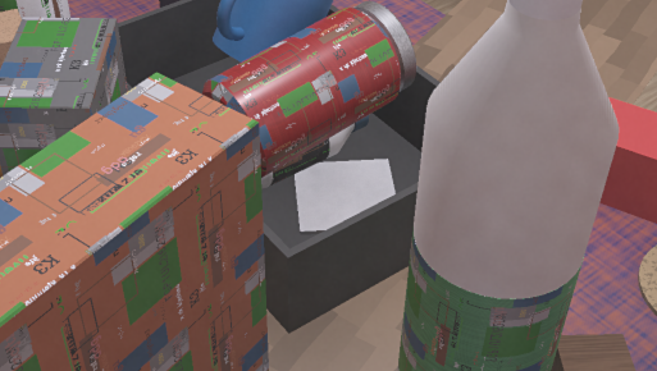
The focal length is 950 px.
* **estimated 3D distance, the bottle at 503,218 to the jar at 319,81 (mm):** 248
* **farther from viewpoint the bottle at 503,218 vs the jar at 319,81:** jar
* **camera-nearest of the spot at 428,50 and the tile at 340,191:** tile at 340,191
